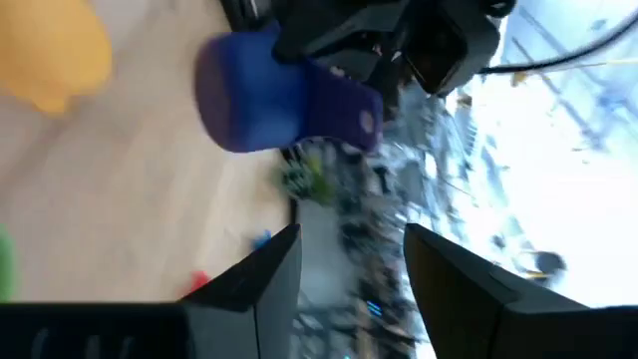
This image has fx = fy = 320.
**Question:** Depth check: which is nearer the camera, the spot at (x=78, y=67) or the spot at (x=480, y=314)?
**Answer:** The spot at (x=480, y=314).

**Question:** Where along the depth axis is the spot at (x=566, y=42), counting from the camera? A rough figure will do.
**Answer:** 3.1 m.

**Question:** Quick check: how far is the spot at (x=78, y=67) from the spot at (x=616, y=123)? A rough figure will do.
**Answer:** 3.8 m.

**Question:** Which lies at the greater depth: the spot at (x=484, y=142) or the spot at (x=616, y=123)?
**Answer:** The spot at (x=484, y=142).

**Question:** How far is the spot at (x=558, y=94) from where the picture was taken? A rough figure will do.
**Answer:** 3.4 m.

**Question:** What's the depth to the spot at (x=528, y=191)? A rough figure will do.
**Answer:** 4.1 m.

